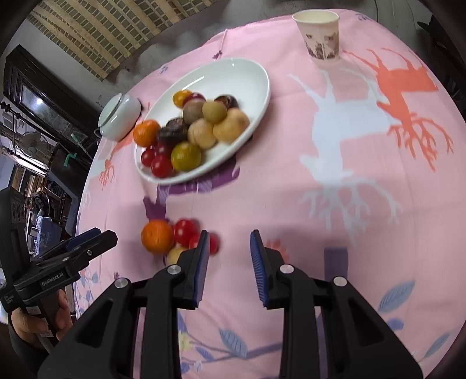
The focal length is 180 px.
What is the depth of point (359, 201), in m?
0.140
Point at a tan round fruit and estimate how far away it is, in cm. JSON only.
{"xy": [201, 136], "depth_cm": 21.4}
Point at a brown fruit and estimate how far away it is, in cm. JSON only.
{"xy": [233, 125], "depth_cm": 18.8}
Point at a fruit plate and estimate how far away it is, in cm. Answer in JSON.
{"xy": [240, 78], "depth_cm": 25.7}
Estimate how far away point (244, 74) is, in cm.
25.1
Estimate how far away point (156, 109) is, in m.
0.321
